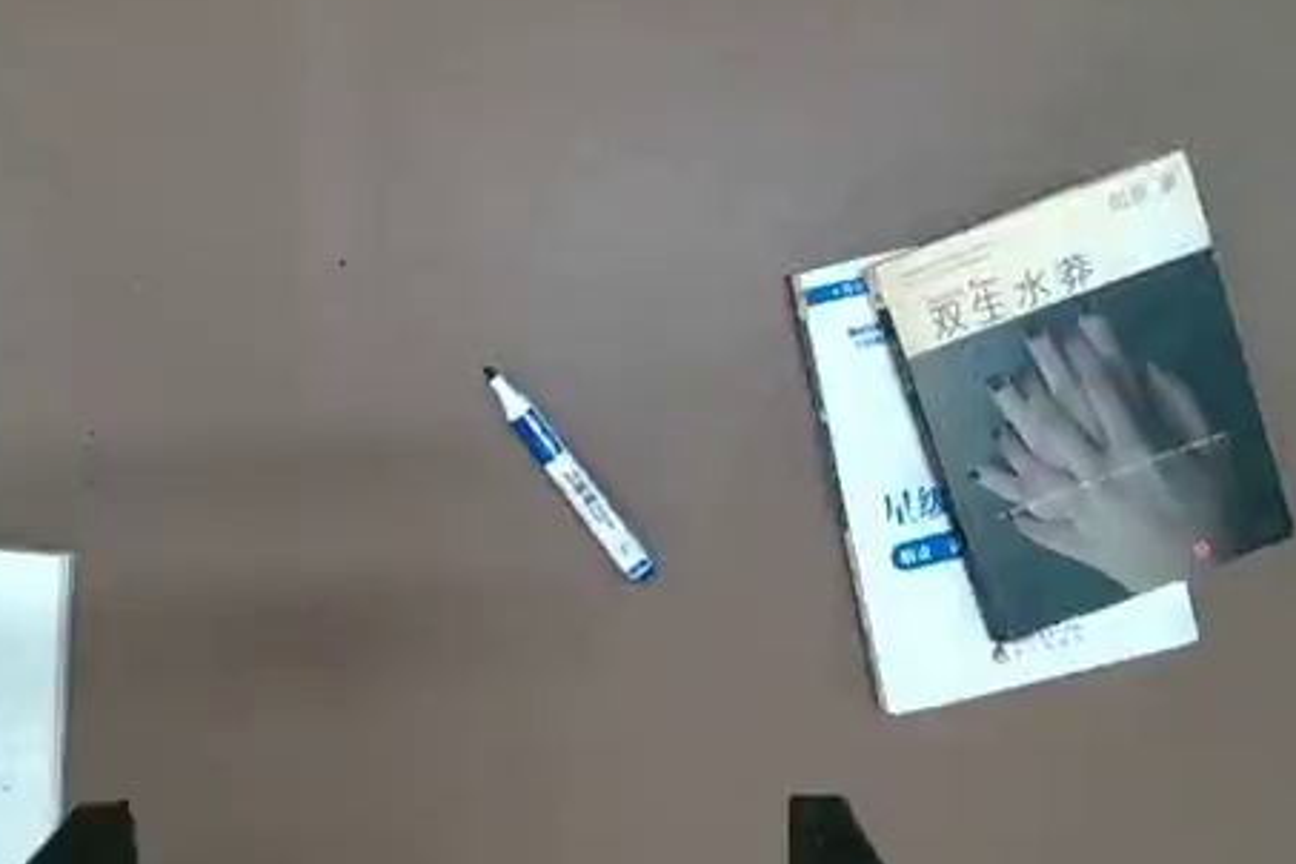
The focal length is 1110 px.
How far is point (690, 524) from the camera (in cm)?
58.0
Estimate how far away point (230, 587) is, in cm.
57.2
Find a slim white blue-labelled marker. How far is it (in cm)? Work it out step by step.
Pixel: (524, 419)
Opposite edges: (487, 368), (648, 579)
Apparent span = √((648 - 487)² + (579 - 368)²) = 265 px
Actual span ≈ 13.6 cm
Depth = focal length · actual span / apparent span = 1110 · 13.6 / 265 = 57.0 cm
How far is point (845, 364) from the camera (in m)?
0.566
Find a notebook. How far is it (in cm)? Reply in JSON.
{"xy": [934, 653], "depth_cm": 58.4}
